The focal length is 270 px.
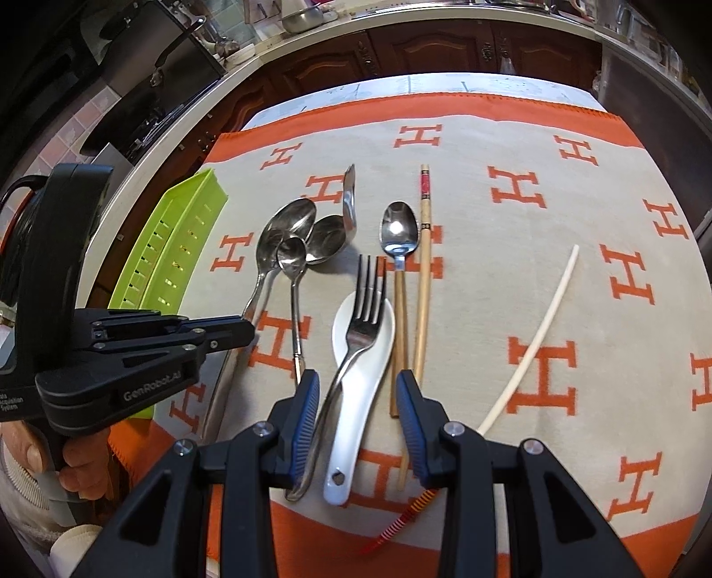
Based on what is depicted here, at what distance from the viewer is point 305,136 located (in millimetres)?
306

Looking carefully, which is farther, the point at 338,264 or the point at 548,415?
the point at 338,264

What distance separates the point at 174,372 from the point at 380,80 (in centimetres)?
51.1

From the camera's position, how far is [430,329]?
0.514 feet

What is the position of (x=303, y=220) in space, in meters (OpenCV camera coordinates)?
(-0.038, -0.060, 0.185)

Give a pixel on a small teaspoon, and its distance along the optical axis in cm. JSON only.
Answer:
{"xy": [399, 231], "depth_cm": 18.4}

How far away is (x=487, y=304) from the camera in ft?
0.497

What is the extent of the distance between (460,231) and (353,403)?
5.27 inches

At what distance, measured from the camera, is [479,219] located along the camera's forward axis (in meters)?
0.177

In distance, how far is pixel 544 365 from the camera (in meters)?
0.126

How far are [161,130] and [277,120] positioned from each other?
370 millimetres

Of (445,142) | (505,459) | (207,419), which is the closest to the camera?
(505,459)

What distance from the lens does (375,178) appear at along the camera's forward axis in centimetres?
22.6

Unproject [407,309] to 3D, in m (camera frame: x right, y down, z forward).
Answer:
(0.031, 0.002, 0.166)

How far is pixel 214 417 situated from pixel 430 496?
0.162 metres

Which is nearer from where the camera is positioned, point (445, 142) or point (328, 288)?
point (328, 288)

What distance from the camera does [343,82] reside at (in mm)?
650

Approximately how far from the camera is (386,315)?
0.162 m
